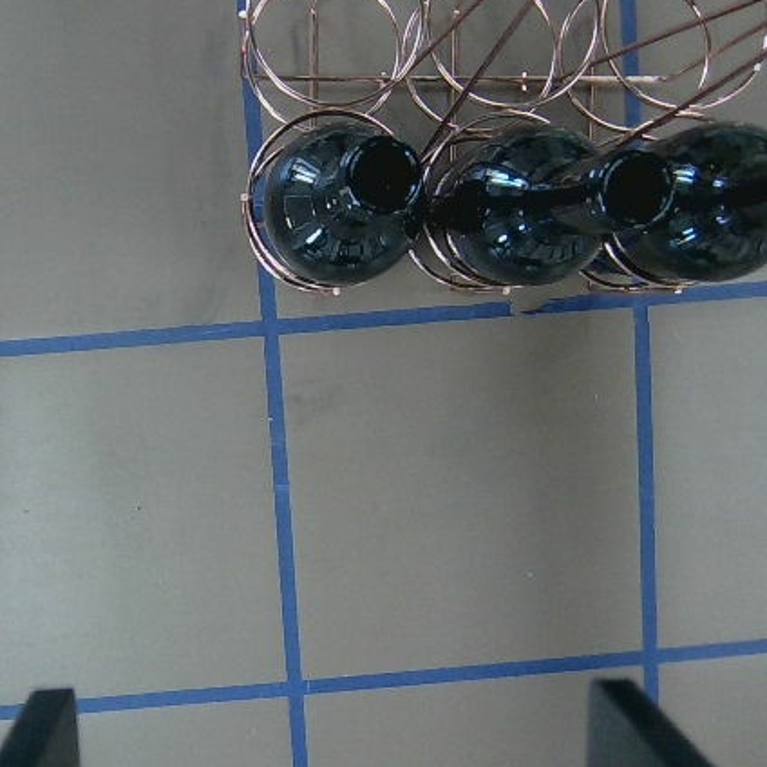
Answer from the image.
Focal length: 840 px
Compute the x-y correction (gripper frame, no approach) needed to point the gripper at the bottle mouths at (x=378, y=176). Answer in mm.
32 mm right / 128 mm up.

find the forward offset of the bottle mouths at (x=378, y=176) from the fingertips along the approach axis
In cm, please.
Roughly 18.1 cm.

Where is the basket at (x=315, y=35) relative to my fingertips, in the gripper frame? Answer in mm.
18 mm right / 244 mm up / 374 mm forward.

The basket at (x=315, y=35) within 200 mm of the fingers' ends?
No.

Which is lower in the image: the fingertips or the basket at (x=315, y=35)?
The fingertips.

